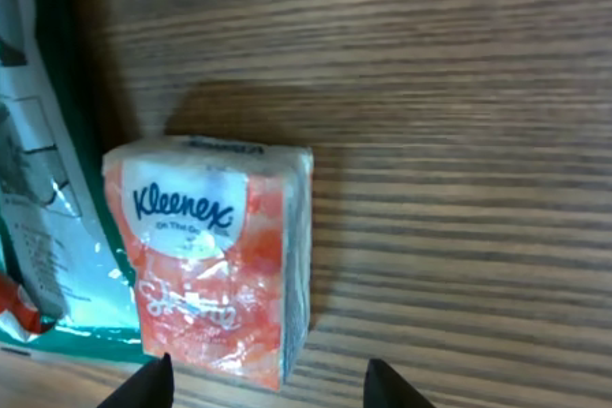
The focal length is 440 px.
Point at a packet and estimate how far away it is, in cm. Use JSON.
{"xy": [209, 197], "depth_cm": 11.0}
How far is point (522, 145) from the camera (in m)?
0.104
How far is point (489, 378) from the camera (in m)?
0.137
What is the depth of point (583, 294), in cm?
11.4
